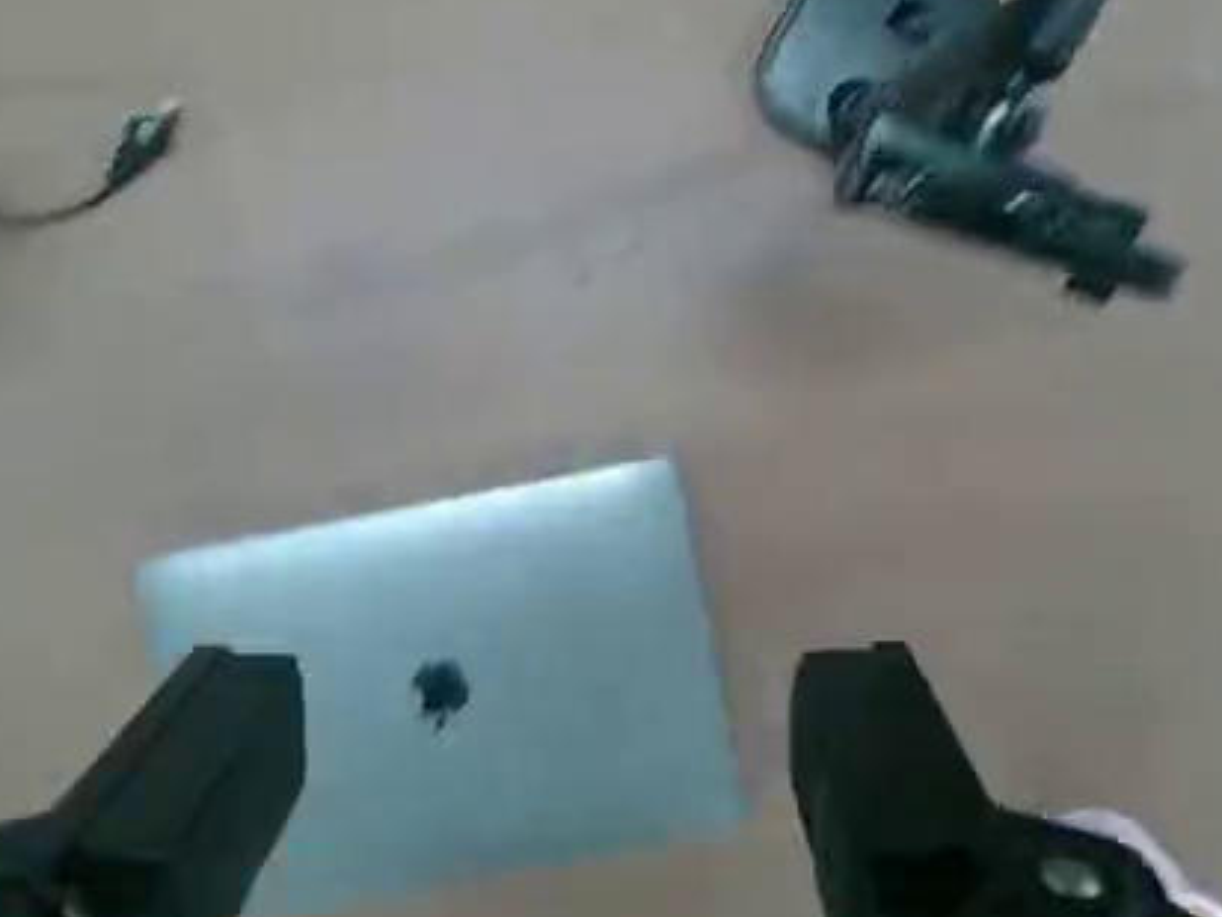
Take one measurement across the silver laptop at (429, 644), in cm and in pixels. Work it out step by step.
Physical size: about 21.1 cm
Edge pixels: (403, 507), (474, 874)
Apparent size = sqrt((474 - 403)^2 + (874 - 507)^2) = 374 px
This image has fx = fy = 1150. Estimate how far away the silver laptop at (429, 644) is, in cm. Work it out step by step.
Depth = focal length * physical size / apparent size = 1150 * 21.1 / 374 = 64.9 cm
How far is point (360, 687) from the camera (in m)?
0.633
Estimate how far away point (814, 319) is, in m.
0.642
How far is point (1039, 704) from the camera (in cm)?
65.0
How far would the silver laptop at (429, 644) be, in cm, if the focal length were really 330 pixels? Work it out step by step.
Depth = focal length * physical size / apparent size = 330 * 21.1 / 374 = 18.6 cm
